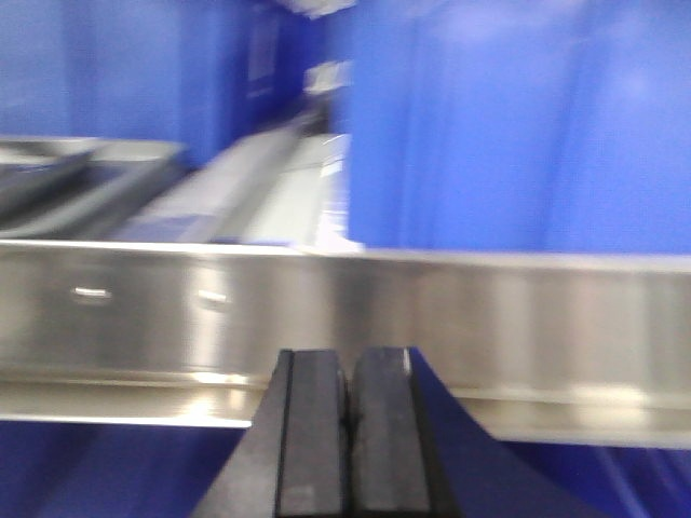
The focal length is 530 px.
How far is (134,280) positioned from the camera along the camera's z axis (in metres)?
0.248

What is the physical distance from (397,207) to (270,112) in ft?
1.404

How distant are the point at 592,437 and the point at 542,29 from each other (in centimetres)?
19.5

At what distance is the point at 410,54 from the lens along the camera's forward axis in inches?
9.90

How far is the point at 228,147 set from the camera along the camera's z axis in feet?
1.646

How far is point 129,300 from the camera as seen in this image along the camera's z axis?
0.828 ft

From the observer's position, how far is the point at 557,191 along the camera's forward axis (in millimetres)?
272

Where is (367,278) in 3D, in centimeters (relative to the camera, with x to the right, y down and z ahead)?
(1.0, 1.7, 24.4)

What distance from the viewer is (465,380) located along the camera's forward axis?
26.3 centimetres

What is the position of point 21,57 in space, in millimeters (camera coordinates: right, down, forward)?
(-278, -158, 463)

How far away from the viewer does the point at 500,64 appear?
0.820 ft

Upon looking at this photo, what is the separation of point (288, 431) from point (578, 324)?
0.209 m

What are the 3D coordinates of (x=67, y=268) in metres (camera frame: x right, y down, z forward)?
(-0.127, 0.013, 0.247)

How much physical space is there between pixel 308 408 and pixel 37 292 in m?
0.211

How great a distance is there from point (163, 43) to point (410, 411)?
441mm

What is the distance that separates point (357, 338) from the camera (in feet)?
0.846

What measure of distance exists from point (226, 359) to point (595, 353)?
0.180m

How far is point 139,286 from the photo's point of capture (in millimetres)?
250
